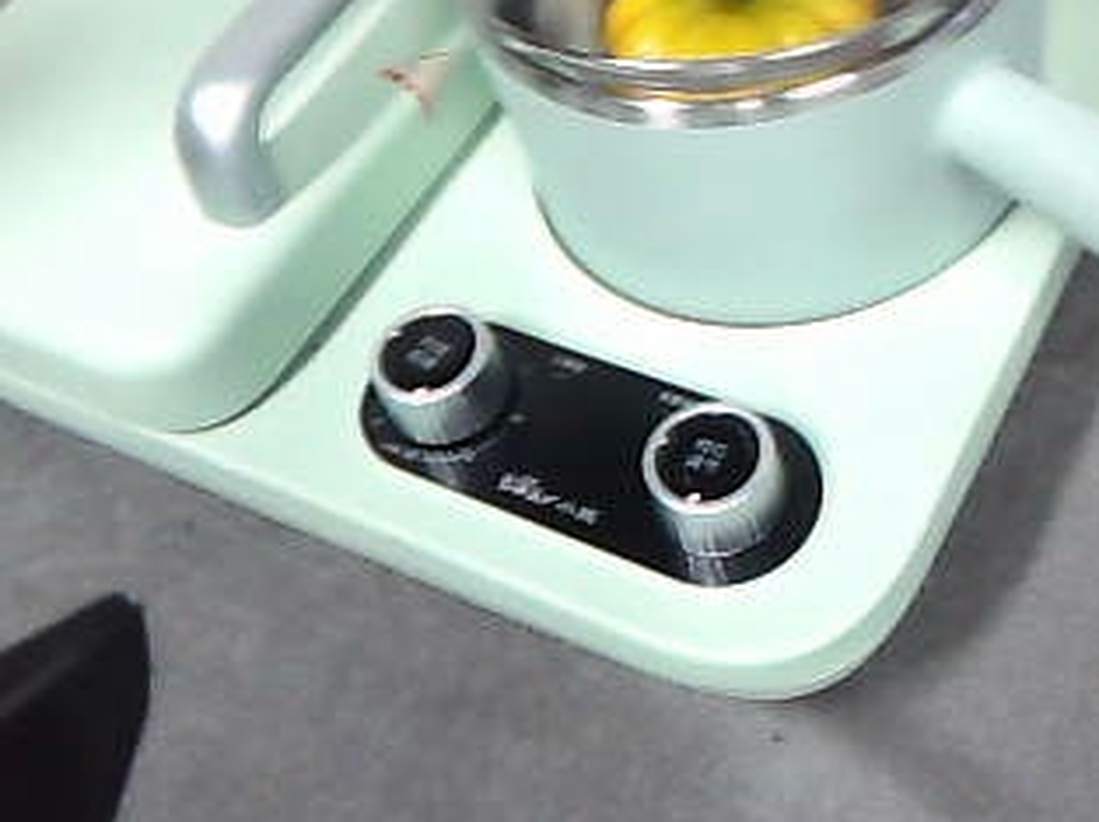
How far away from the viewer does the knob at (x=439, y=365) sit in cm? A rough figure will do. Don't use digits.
Forty-one centimetres
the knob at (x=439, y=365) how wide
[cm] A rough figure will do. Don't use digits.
Three centimetres
